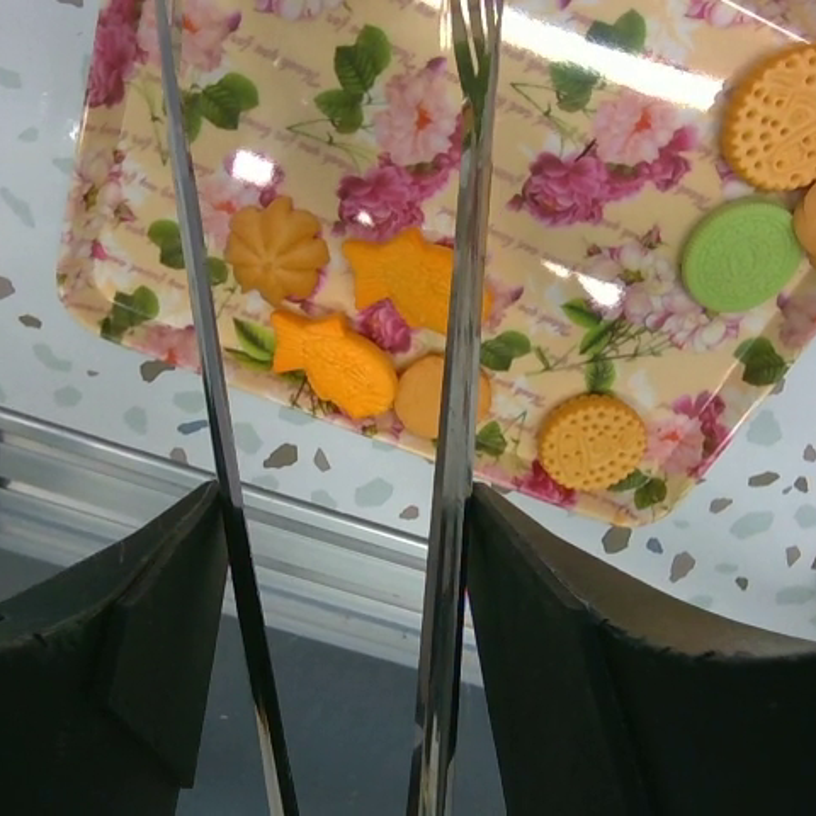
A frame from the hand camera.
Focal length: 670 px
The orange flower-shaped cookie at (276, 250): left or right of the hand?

left

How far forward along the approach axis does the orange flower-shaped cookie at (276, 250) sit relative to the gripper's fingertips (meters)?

0.138m

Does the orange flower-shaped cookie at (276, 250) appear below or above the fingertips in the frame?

above

